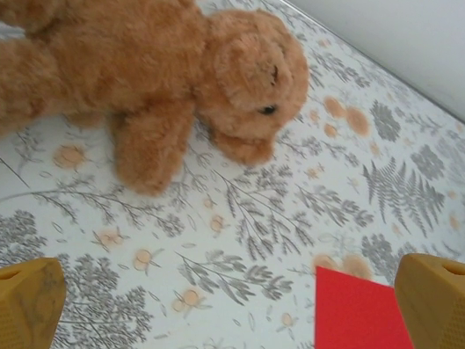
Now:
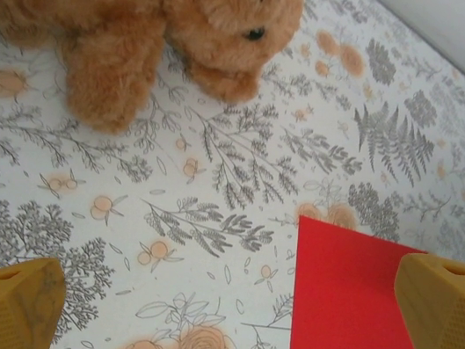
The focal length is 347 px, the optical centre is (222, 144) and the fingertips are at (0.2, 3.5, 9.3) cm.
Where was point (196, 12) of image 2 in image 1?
[220, 95]
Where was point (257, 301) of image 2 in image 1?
out of view
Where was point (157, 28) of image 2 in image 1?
[189, 108]
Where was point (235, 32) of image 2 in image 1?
[252, 109]
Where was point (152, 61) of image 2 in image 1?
[184, 135]
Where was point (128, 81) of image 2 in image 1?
[166, 152]
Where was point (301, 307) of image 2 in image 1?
out of view
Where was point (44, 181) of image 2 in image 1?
[96, 237]
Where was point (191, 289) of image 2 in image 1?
[219, 335]
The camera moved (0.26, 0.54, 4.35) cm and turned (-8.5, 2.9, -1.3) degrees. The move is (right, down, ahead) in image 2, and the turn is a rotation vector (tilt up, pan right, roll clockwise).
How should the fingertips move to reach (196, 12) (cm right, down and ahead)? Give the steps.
Match in image 1: (220, 95)
Lens distortion: small
Corrected for the turn = (220, 95) rotated by (8.5, -2.9, 1.3) degrees = (204, 41)
Shift in y = 41 - 12 = 29 px
Pixels from centre = 41 - 144 = -103 px
Depth = (focal length * move down - pixels from centre * move ahead) / shift = (347 * 0.54 - (-103) * 4.35) / 29 = (187.38 - (-448.05)) / 29 = 635.43 / 29 = 21.9 cm
Right of the camera = (x - centre x) * depth / focal length = (196 - 222) * 21.9 / 347 = -1.6 cm
Down from the camera = (y - centre y) * depth / focal length = (12 - 144) * 21.9 / 347 = -8.3 cm
From the fingertips = (right, down, depth) - fingertips = (-1.6, -8.3, 21.9) - (0.2, 3.5, 9.3) = (-1.8, -11.8, 12.6) cm
Is that point where the fingertips would close? no
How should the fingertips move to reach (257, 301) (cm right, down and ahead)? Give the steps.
Match in image 1: out of view, so can't triangulate
Estimated depth ≈ 25.9 cm
Right of the camera = (x - centre x) * depth / focal length = (257 - 222) * 25.9 / 347 = 2.6 cm
Down from the camera = (y - centre y) * depth / focal length = (301 - 144) * 25.9 / 347 = 11.7 cm
From the fingertips = (right, down, depth) - fingertips = (2.6, 11.7, 25.9) - (0.2, 3.5, 9.3) = (2.4, 8.2, 16.6) cm
Is that point where the fingertips would close? no
